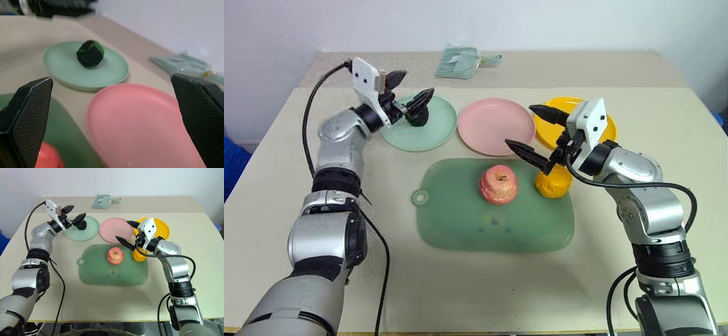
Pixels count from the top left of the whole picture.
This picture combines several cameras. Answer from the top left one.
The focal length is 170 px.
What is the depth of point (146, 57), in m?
0.503
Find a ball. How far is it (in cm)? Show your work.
Location: (90, 54)
Edges: (80, 63), (99, 44)
Size in pixels = √((99 − 80)² + (63 − 44)²) = 27 px
Real size ≈ 6.2 cm
Depth = focal length × real size ÷ size in pixels = 170 × 6.2 ÷ 27 = 39.0 cm
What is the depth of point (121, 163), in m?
0.208
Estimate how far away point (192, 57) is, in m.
0.499
